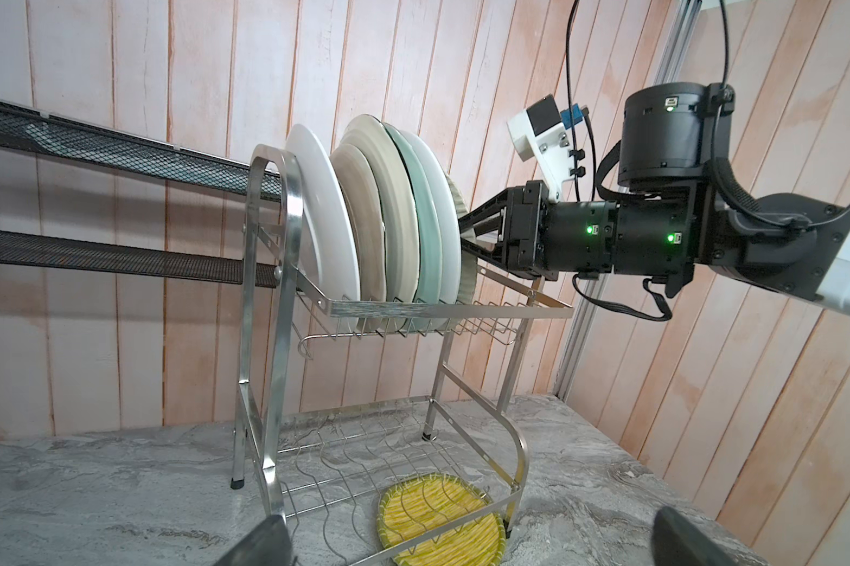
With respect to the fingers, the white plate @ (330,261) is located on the left.
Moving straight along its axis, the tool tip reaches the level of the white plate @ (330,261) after 8.7 inches.
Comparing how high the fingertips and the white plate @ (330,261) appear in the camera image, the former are lower.
